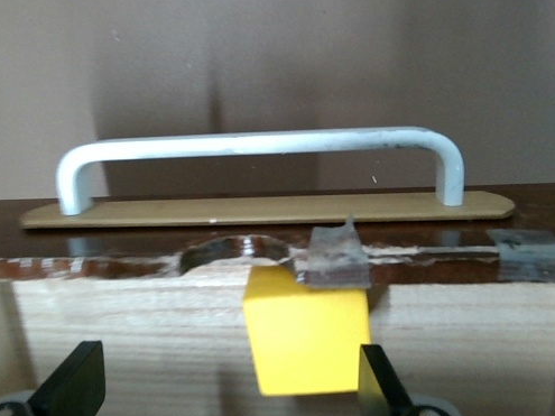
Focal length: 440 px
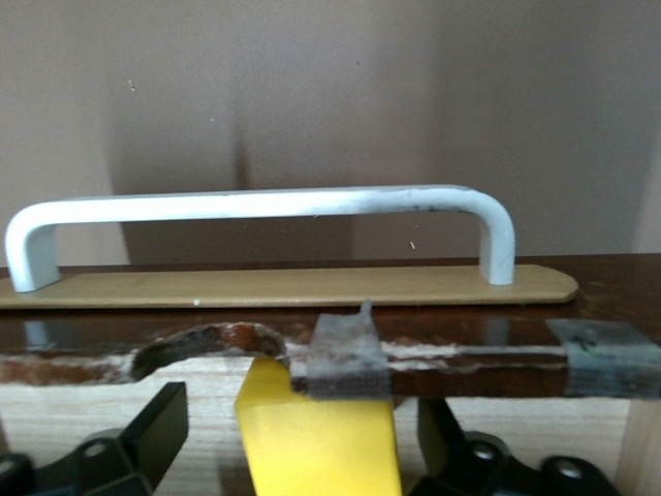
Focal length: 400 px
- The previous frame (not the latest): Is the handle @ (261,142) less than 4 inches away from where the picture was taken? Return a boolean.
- False
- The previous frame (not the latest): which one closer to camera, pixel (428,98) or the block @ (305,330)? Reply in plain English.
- Pretty sure it's the block @ (305,330).
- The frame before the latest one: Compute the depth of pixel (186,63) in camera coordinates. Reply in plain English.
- It's 12.2 inches away.
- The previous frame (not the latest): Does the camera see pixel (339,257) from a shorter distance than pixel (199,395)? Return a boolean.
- True
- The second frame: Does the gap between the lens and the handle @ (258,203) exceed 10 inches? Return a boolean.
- False
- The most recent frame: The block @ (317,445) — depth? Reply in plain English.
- About 5.3 inches from the camera.
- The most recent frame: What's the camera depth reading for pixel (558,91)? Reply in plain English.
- About 9.6 inches from the camera.
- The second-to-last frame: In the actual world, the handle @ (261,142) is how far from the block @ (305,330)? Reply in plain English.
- I get 3.2 inches.
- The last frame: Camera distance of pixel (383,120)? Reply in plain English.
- 10.1 inches.
